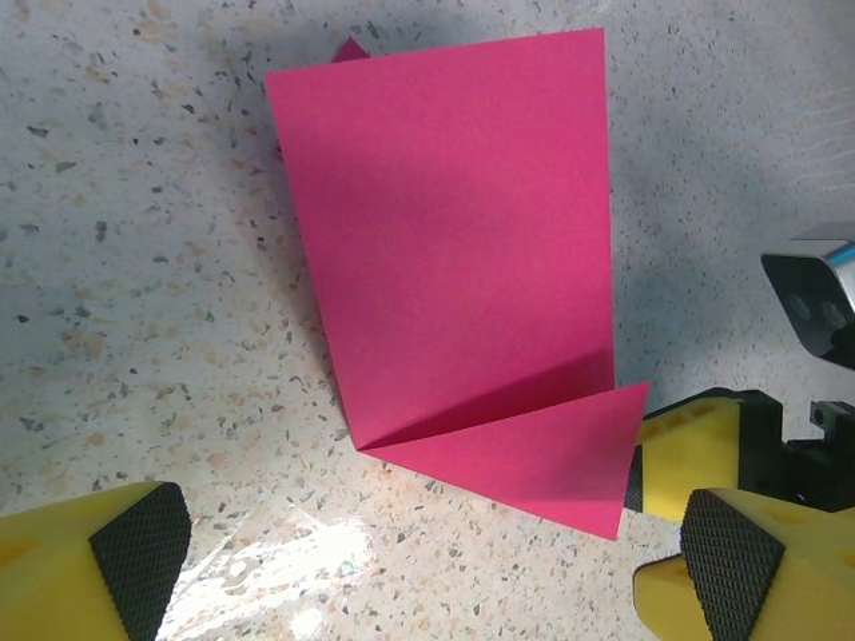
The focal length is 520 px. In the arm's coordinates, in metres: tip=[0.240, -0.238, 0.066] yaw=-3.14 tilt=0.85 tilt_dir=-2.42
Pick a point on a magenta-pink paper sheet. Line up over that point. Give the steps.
Magenta-pink paper sheet: at (454, 241)
Going straight down, the gripper lands at: (293, 457)
Offset right in the image ≈ 0.032 m
Offset up in the image ≈ 0.057 m
Image right, in the arm's axes = (cos(yaw), sin(yaw)) = (cos(-3.14), sin(-3.14)) = (-1.000, -0.002)
Image up, in the arm's axes = (-sin(yaw), cos(yaw)) = (0.002, -1.000)
Move = offset right · image right + offset up · image up = 0.032 · (-1.000, -0.002) + 0.057 · (0.002, -1.000) = (-0.032, -0.057) m
Goal = tip + move = (0.240, -0.238) + (-0.032, -0.057) = (0.208, -0.295) m
Length of the move = √((-0.032)² + (-0.057)²) = 0.065 m
Already lined up (within 0.02 m)? 0.065 ≥ 0.02, so no
